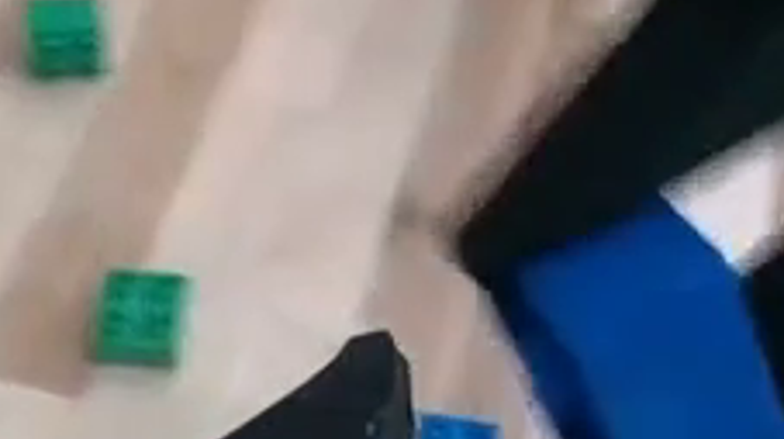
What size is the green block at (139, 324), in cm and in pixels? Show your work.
True span ≈ 3.4 cm
Endpoints: (136, 364), (144, 275)
Apparent span = √((144 - 136)² + (364 - 275)²) = 89 px
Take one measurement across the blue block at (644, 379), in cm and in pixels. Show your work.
True span ≈ 2.6 cm
Endpoints: (549, 413), (754, 341)
Apparent span = √((754 - 549)² + (413 - 341)²) = 217 px
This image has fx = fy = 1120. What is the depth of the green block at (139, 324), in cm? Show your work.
Distance = focal length · true span / apparent span = 1120 · 3.4 / 89 = 42.8 cm
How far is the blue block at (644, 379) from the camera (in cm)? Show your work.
Distance = focal length · true span / apparent span = 1120 · 2.6 / 217 = 13.4 cm
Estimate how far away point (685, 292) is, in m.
0.126
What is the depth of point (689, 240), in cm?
13.0
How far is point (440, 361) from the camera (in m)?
0.461
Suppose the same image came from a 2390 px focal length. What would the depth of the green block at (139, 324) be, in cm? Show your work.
Distance = focal length · true span / apparent span = 2390 · 3.4 / 89 = 91.3 cm
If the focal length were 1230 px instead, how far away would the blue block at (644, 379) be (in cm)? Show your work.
Distance = focal length · true span / apparent span = 1230 · 2.6 / 217 = 14.7 cm
